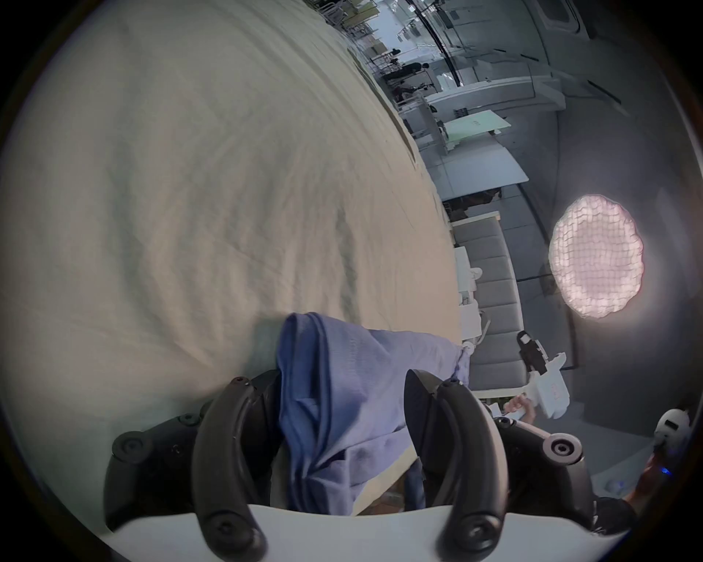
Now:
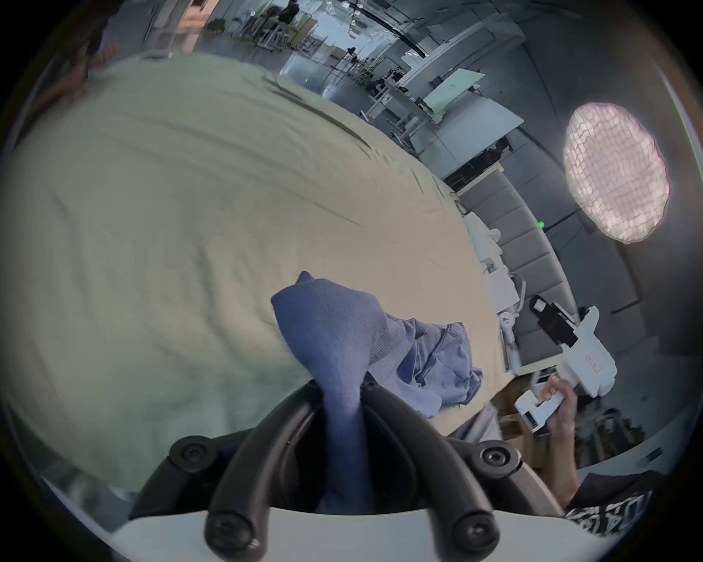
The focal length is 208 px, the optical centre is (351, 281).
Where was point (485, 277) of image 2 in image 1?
[459, 307]
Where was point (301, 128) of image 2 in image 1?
[375, 114]
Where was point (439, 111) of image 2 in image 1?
[454, 140]
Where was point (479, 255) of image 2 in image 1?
[460, 286]
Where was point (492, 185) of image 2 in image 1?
[485, 229]
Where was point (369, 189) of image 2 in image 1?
[413, 200]
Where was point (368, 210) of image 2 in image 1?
[414, 220]
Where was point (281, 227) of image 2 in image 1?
[373, 211]
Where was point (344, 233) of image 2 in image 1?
[404, 238]
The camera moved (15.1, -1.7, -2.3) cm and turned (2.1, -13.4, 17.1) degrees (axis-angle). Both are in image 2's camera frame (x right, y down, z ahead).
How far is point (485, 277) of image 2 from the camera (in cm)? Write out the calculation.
In image 1: (459, 307)
Lens distortion: too large to triangulate
Depth by eye ≈ 77.0 cm
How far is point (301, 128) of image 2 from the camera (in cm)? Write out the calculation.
In image 1: (375, 114)
Lens distortion: too large to triangulate
Depth by eye ≈ 41.0 cm
